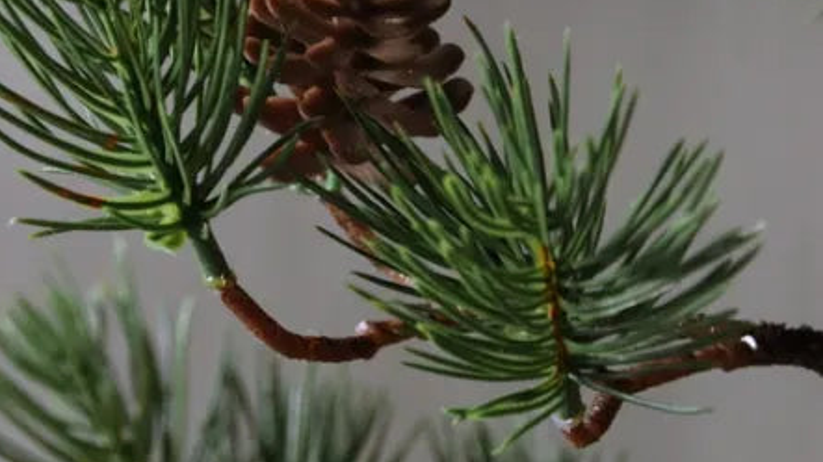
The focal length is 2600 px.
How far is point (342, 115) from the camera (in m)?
0.491
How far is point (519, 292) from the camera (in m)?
0.453
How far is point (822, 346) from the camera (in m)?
0.502
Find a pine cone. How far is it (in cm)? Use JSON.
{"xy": [353, 43], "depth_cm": 49.9}
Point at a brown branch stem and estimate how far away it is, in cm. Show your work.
Pixel: (309, 344)
Opposite edges: (223, 305), (405, 338)
Span in pixels = √((405 − 223)² + (338 − 305)²) = 185 px
Physical span ≈ 3.3 cm
Depth = focal length × physical span ÷ span in pixels = 2600 × 3.3 ÷ 185 = 46.4 cm
